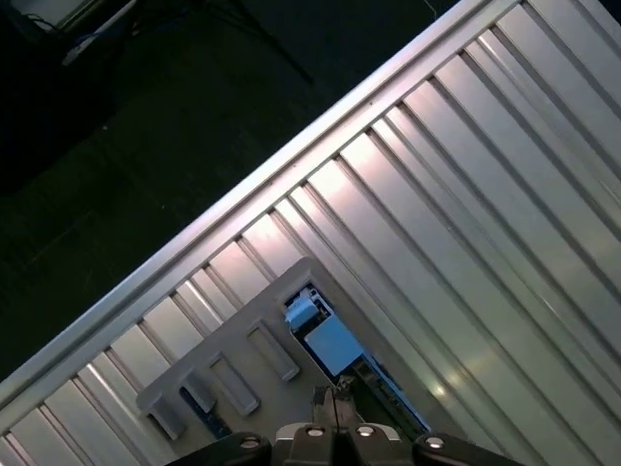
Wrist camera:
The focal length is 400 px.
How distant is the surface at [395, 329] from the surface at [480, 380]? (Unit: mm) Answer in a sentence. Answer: The distance of the surface at [480, 380] from the surface at [395, 329] is about 93mm.
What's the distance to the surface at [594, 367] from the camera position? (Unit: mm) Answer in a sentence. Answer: In camera coordinates, the surface at [594, 367] has a depth of 368mm.
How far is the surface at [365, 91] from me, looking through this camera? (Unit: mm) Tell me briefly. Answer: The camera is separated from the surface at [365, 91] by 378mm.
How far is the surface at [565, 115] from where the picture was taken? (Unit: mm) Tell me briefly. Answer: The depth of the surface at [565, 115] is 379mm.
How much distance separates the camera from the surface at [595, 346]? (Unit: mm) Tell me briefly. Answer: The surface at [595, 346] appears at a camera distance of 368mm.
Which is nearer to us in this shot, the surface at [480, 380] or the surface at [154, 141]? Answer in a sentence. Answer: The surface at [480, 380] and the surface at [154, 141] differ in depth, and the closer of them is the surface at [480, 380].
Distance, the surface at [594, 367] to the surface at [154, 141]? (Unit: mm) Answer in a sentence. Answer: Between the surface at [594, 367] and the surface at [154, 141], the distance is 1175mm.
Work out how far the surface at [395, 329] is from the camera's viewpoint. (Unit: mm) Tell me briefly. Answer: The depth of the surface at [395, 329] is 366mm.
